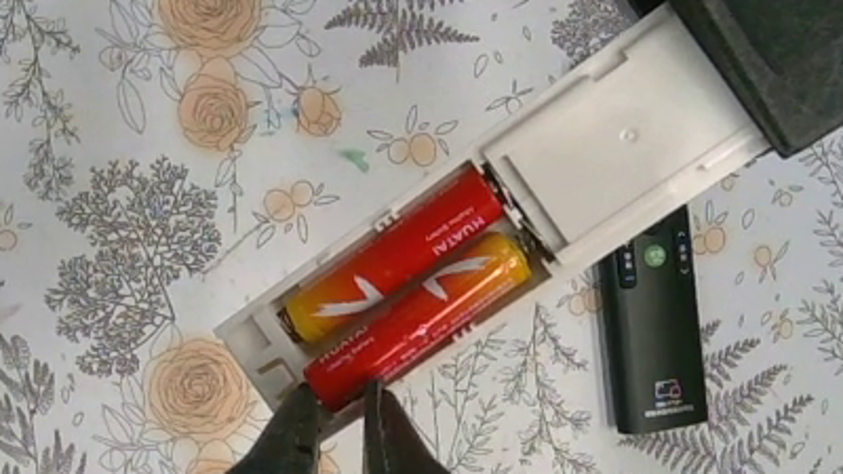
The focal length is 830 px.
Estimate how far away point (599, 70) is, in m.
0.134
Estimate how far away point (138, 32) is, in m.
0.308
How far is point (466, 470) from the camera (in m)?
0.339
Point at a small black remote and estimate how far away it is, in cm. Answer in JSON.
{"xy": [652, 323], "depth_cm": 33.2}
